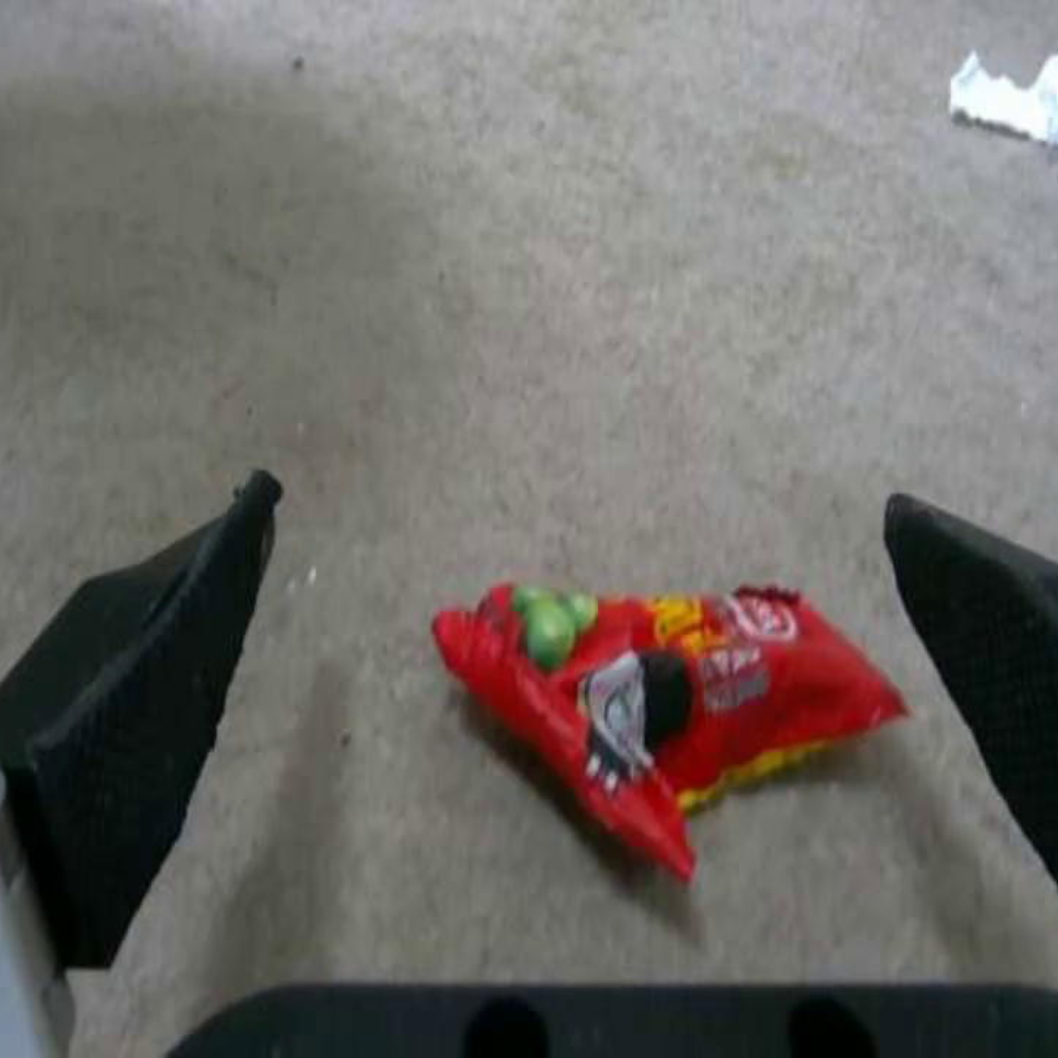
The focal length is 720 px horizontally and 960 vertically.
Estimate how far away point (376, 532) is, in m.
0.156
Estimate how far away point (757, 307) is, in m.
0.220
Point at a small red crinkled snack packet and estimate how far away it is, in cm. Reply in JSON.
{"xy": [667, 700], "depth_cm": 11.8}
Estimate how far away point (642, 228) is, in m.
0.242
